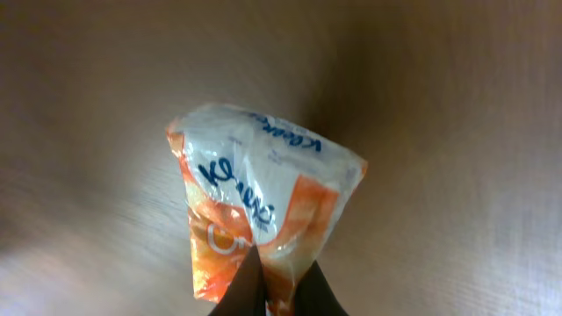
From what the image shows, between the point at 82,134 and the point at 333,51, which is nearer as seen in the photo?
the point at 333,51

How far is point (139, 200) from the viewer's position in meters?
0.181

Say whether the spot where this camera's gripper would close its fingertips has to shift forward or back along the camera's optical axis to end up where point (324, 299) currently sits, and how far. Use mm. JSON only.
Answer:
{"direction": "back", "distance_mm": 34}

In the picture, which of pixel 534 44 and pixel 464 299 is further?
pixel 464 299

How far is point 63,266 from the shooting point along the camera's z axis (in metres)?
0.261

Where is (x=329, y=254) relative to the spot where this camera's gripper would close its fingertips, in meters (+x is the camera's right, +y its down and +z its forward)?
(0.023, 0.009, 0.032)

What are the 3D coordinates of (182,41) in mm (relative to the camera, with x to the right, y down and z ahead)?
(-45, -54, 132)

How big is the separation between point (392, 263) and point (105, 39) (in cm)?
18.1

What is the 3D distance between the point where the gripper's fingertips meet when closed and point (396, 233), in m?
0.049

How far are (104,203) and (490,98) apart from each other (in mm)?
226

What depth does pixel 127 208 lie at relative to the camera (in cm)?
18.9

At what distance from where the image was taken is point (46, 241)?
0.866ft

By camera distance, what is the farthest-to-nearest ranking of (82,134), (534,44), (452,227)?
(82,134) → (452,227) → (534,44)

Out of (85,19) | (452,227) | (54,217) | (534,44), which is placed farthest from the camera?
(54,217)

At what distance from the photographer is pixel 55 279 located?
0.914ft

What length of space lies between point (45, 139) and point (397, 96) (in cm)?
24.7

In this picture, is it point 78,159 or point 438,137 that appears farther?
point 78,159

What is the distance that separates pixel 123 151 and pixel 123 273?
0.104 metres

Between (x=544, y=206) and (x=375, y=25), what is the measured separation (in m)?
0.078

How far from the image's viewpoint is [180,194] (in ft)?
0.528

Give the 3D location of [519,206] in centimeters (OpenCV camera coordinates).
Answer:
(7.7, 1.6, 9.0)

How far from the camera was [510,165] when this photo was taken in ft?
0.289

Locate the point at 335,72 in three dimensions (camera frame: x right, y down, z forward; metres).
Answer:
(0.021, -0.031, 0.104)

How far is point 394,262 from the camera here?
114mm

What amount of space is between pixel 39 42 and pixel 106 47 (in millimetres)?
67

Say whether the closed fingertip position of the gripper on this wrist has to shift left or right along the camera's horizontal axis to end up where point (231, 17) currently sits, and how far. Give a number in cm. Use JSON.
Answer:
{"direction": "left", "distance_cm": 1.9}

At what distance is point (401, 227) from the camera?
0.357ft
